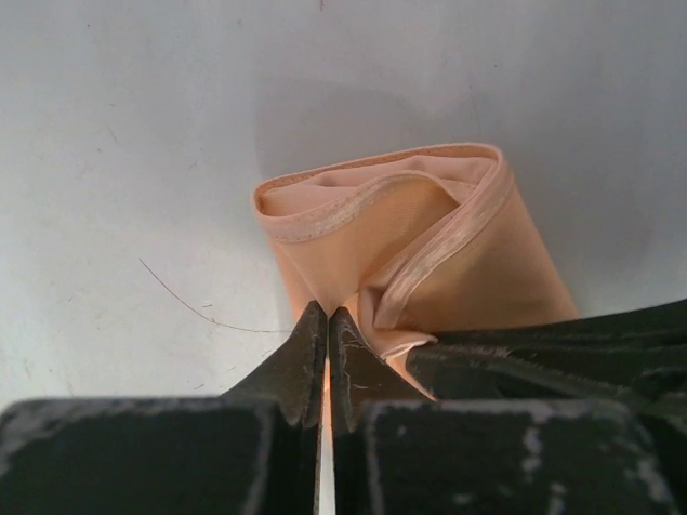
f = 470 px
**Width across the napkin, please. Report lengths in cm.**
8.0 centimeters.

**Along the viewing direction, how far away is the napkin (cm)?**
13.6 centimeters.

